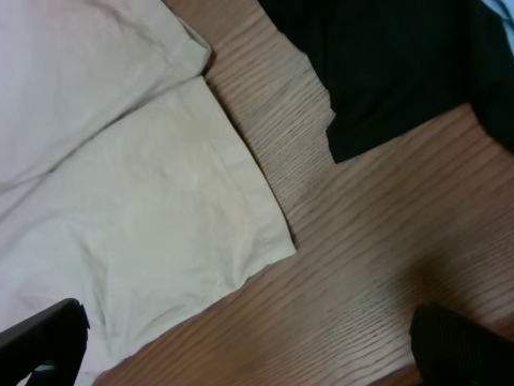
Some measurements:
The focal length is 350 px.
Operator check: the black garment @ (412, 57) left or right of TCP?
right
The black garment @ (412, 57): how far above or below the gripper axis, as the wrist camera sees it (cm)? Roughly is fine. Use signs: + is down.
-5
If we only count the gripper's forward direction, how far is the black garment @ (412, 57) from the fingertips (cm)? Roughly is fine.
21
